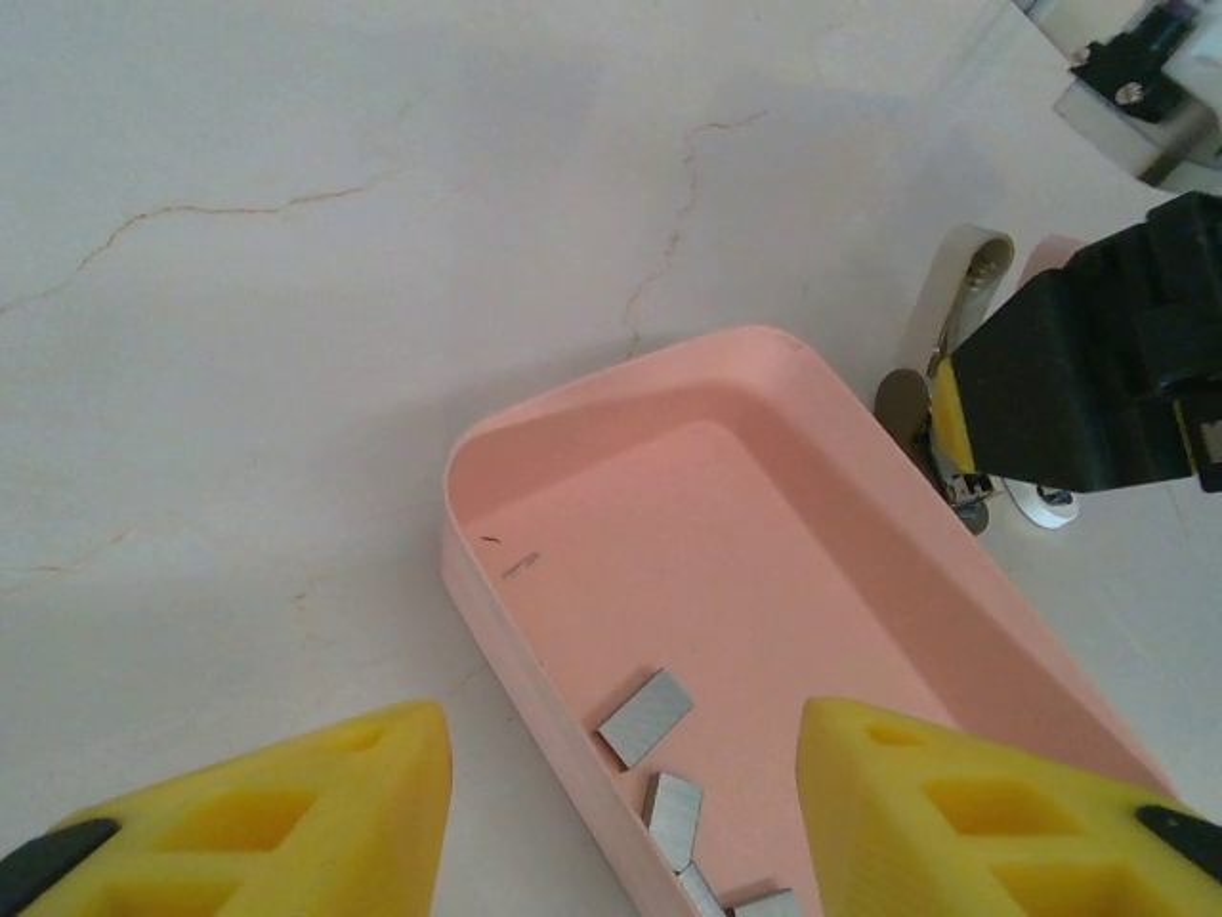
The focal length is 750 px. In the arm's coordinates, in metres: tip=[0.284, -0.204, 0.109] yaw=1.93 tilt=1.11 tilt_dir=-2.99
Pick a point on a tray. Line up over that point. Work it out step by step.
Tray: pixel (707, 554)
Going straight down, the gripper lands at: (463, 849)
Offset right in the image ≈ 0.065 m
Offset up in the image ≈ 0.084 m
Image right, in the arm's axes = (cos(yaw), sin(yaw)) = (cos(1.93), sin(1.93)) = (-0.352, 0.936)
Image up, in the arm's axes = (-sin(yaw), cos(yaw)) = (-0.936, -0.352)
Move = offset right * image right + offset up * image up = 0.065 * (-0.352, 0.936) + 0.084 * (-0.936, -0.352) = (-0.102, 0.031) m
New position = tip + move = (0.284, -0.204) + (-0.102, 0.031) = (0.182, -0.173) m
Distance to move = sqrt((-0.102)^2 + 0.031^2) = 0.107 m
Lined up already (within 0.02 m)? 0.107 >= 0.02, so no
